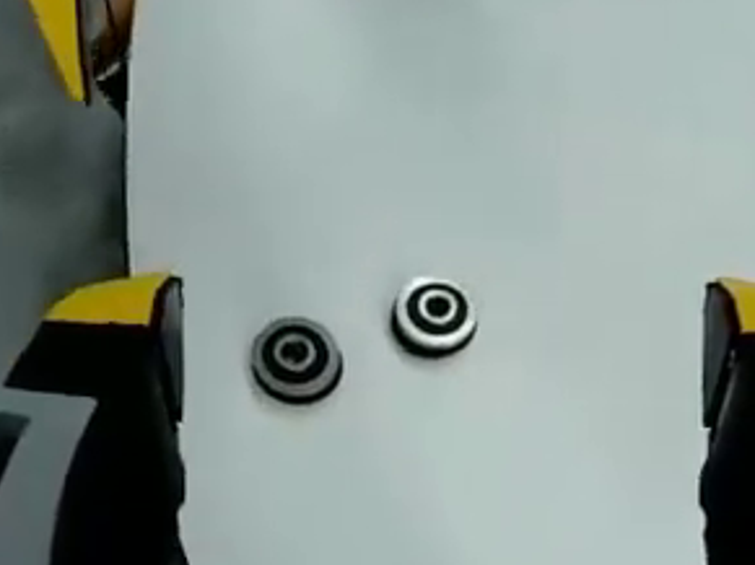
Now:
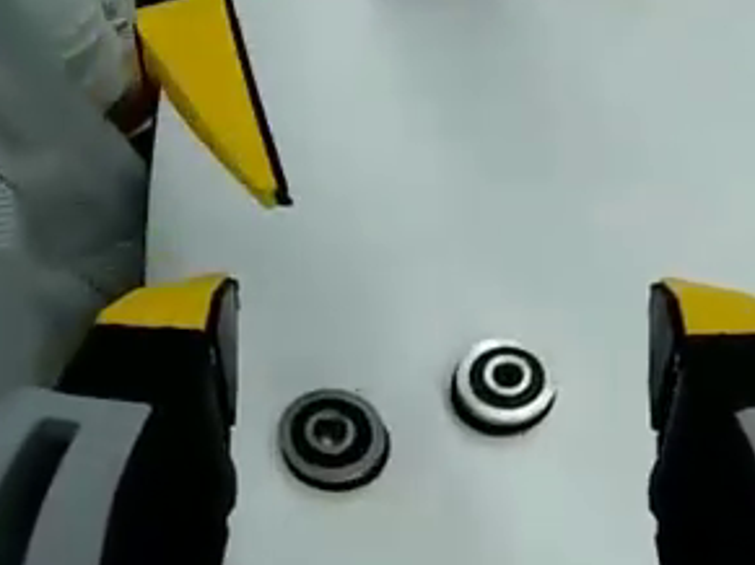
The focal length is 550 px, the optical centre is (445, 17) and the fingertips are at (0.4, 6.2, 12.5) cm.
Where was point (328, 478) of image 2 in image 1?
[293, 392]
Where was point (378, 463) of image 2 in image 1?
[334, 380]
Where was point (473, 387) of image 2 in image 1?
[410, 317]
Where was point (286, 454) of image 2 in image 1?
[257, 372]
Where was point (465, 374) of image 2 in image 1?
[403, 305]
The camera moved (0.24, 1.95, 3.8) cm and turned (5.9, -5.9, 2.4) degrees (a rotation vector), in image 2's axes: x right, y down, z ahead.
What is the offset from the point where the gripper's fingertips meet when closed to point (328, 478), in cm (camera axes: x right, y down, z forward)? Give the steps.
Same point in image 1: (293, 392)
Lens distortion: large, but it has little effect on this depth
Without the rotation = (293, 392) rotated by (-5.9, 5.9, -2.4) degrees = (361, 477)
Disparity in x = 361 - 328 = 33 px
Pixels from centre = 361 - 445 = -84 px
Depth = (focal length · move right - pixels from centre · move ahead) / disparity = (550 · 0.24 - (-84) · 3.8) / 33 = (132 - (-319.2)) / 33 = 451.2 / 33 = 13.7 cm
Right of the camera ≈ -4.0 cm
Down from the camera ≈ 15.9 cm
Offset = (right, down, depth) - fingertips = (-4.0, 15.9, 13.7) - (0.4, 6.2, 12.5) = (-4.4, 9.7, 1.2) cm
Between the fingers? no
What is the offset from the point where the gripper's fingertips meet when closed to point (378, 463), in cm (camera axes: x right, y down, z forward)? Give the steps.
Same point in image 1: (334, 380)
Lens distortion: too large to triangulate
Depth by eye ≈ 15.4 cm
Right of the camera ≈ -2.5 cm
Down from the camera ≈ 16.6 cm
Offset = (right, down, depth) - fingertips = (-2.5, 16.6, 15.4) - (0.4, 6.2, 12.5) = (-2.9, 10.4, 2.9) cm
Between the fingers? no
